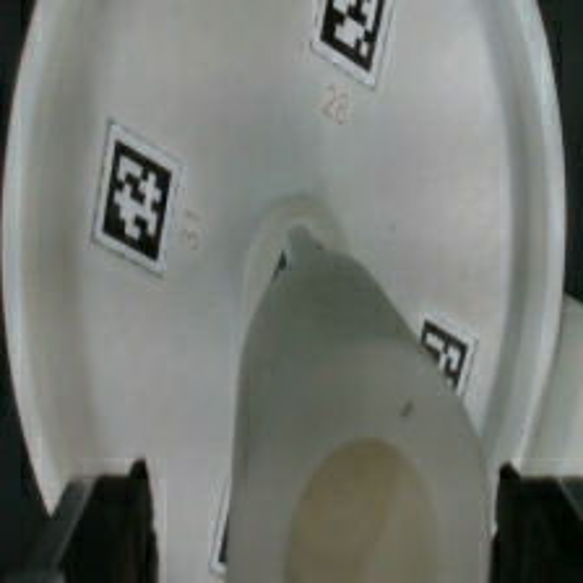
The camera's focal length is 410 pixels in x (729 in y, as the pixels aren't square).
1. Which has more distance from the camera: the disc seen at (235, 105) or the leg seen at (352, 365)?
disc
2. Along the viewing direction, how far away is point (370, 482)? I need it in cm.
7.5
